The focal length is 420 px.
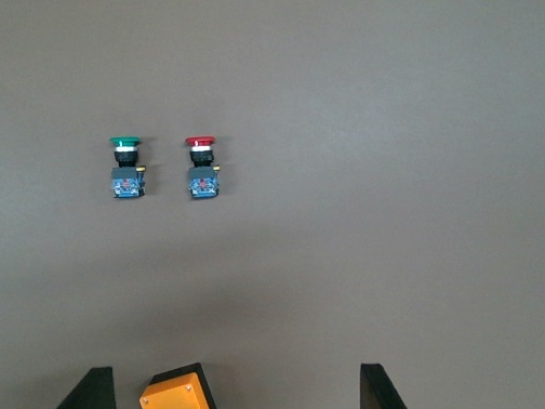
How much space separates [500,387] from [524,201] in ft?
0.861

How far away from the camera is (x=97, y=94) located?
1.824ft

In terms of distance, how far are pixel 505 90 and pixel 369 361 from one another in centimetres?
40.5

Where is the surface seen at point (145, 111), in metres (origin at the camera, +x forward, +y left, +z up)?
(0.557, 0.169, 0.123)

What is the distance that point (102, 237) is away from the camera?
0.570 metres

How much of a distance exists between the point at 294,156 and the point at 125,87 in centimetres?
24.1

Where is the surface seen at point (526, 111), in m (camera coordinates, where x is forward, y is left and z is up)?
(0.551, -0.330, 0.120)

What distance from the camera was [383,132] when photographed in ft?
1.824

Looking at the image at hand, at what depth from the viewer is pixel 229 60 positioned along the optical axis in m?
0.551

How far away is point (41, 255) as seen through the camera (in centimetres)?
57.3

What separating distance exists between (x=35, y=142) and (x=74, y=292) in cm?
21.3

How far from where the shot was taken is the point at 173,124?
1.831ft

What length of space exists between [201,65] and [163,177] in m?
0.156

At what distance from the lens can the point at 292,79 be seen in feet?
1.811

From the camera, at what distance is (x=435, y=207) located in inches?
22.12

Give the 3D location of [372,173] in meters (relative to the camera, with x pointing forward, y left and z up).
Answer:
(0.560, -0.133, 0.041)

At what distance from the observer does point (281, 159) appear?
0.560 metres

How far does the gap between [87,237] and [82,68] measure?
0.741 ft
